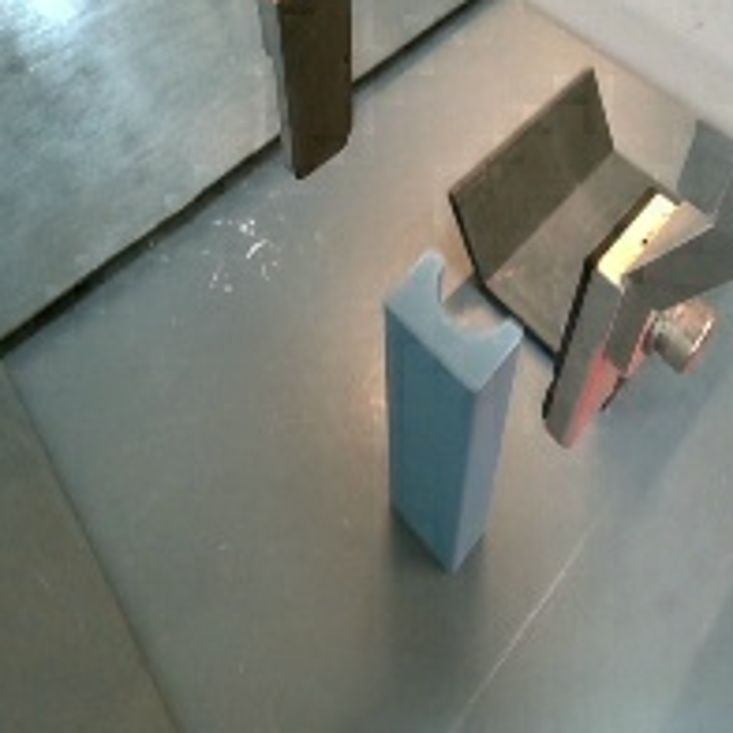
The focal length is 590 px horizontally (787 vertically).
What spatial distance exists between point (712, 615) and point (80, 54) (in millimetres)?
366

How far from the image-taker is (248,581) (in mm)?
247

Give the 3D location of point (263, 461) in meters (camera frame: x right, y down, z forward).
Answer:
(-0.047, 0.033, 0.273)

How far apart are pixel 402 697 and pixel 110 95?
10.86 inches

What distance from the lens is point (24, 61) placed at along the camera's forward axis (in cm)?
30.7

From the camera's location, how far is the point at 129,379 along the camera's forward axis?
0.298m

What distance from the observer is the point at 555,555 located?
0.802 ft

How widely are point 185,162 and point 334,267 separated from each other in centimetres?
9.9

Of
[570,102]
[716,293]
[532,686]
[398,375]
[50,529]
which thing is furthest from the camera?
[570,102]

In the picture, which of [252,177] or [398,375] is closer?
[398,375]

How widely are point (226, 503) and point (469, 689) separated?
0.395 ft

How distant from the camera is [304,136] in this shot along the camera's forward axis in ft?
0.439

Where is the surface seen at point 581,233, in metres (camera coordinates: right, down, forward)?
(0.119, -0.055, 0.319)

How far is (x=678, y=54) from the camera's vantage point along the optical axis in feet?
0.208

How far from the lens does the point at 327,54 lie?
0.125 m

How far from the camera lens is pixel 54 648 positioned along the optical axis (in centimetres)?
20.8

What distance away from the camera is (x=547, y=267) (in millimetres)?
310

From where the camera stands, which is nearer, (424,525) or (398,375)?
(398,375)

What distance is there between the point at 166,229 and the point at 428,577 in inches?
8.50

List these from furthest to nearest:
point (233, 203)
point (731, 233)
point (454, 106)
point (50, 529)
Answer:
point (454, 106) → point (233, 203) → point (50, 529) → point (731, 233)

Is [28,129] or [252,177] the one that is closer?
[28,129]

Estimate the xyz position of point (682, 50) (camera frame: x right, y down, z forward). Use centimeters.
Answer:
(3.5, -2.6, 6.3)

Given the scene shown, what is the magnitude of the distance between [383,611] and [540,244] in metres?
0.172
